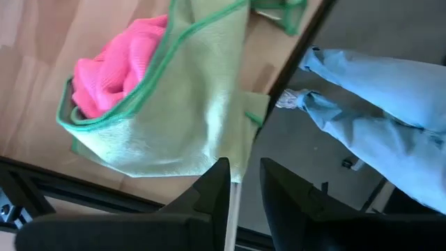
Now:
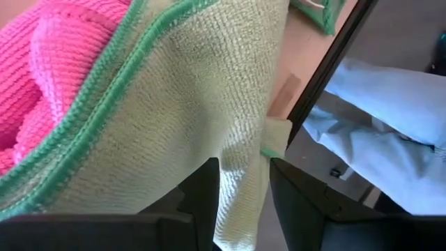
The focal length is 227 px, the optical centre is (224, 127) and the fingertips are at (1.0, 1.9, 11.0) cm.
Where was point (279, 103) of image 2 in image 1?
[259, 83]
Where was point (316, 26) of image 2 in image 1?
[283, 29]
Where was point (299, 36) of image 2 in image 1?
[270, 36]
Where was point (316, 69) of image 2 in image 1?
[286, 59]
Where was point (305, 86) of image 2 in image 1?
[280, 71]
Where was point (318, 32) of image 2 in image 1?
[285, 33]
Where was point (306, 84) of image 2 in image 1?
[281, 70]
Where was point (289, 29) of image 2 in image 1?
[262, 32]
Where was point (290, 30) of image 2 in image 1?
[264, 32]
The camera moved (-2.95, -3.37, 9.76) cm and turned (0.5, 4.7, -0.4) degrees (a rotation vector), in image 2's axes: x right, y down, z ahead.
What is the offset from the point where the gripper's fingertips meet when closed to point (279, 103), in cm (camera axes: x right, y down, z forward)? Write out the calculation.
In image 1: (259, 83)
Lens distortion: small
Without the rotation = (259, 83) rotated by (-0.5, -4.7, 0.4) degrees = (240, 86)
Shift in x = 240 - 279 = -39 px
Pixels from centre = 240 - 224 = 16 px
Depth = (focal length · move right - pixels from centre · move ahead) / shift = (227 · (-2.95) - 16 · 9.76) / (-39) = (-669.65 - 156.16) / (-39) = -825.81 / (-39) = 21.2 cm
Right of the camera = (x - centre x) · depth / focal length = (279 - 224) · 21.2 / 227 = 5.1 cm
Down from the camera = (y - centre y) · depth / focal length = (103 - 127) · 21.2 / 227 = -2.2 cm
Offset = (right, down, depth) - fingertips = (5.1, -2.2, 21.2) - (1.0, 1.9, 11.0) = (4.1, -4.1, 10.2) cm
Between the fingers? no
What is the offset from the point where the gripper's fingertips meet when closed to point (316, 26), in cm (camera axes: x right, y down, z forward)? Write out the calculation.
In image 1: (283, 29)
Lens distortion: small
Without the rotation = (283, 29) rotated by (-0.5, -4.7, 0.4) degrees = (264, 33)
Shift in x = 264 - 316 = -52 px
Pixels from centre = 264 - 224 = 40 px
Depth = (focal length · move right - pixels from centre · move ahead) / shift = (227 · (-2.95) - 40 · 9.76) / (-52) = (-669.65 - 390.4) / (-52) = -1060.05 / (-52) = 20.4 cm
Right of the camera ≈ 8.3 cm
Down from the camera ≈ -9.3 cm
Offset = (right, down, depth) - fingertips = (8.3, -9.3, 20.4) - (1.0, 1.9, 11.0) = (7.3, -11.2, 9.4) cm
Between the fingers? no
